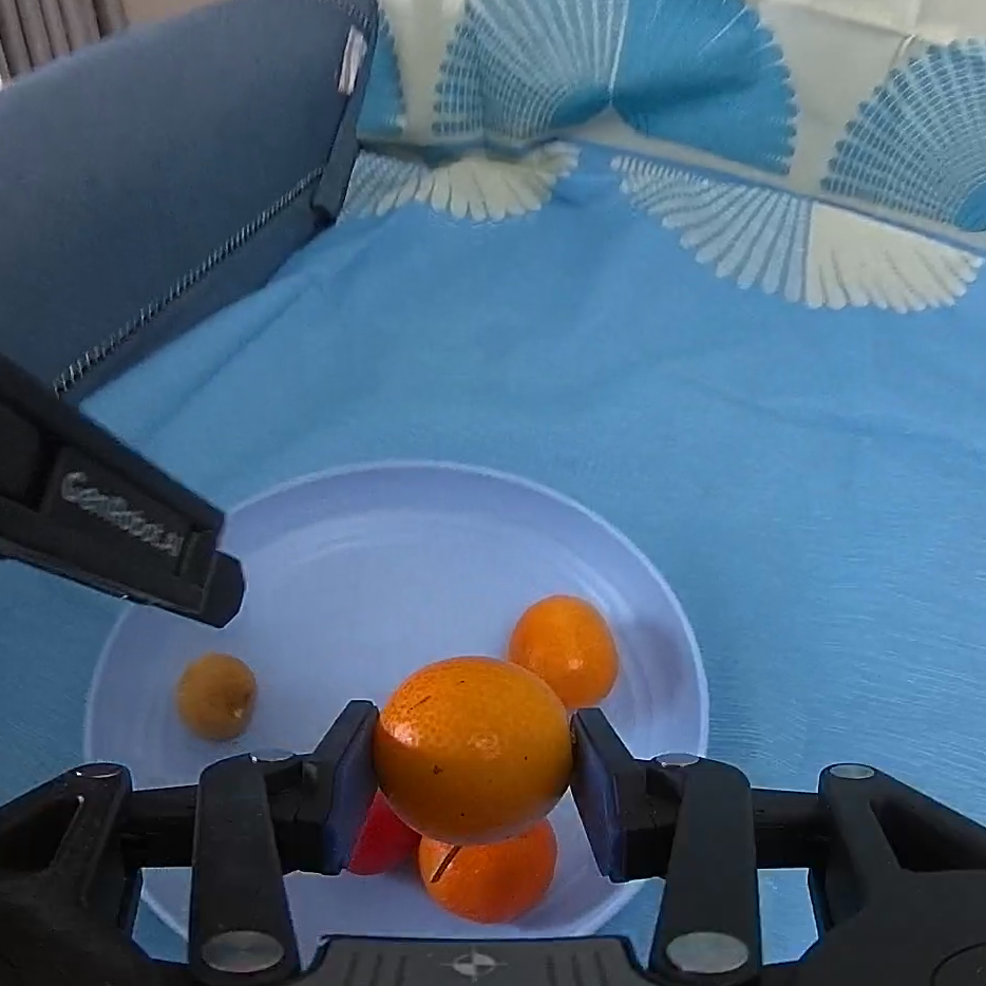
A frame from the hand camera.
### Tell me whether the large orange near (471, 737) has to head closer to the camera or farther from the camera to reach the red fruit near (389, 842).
farther

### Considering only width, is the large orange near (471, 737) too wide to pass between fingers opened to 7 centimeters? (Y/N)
N

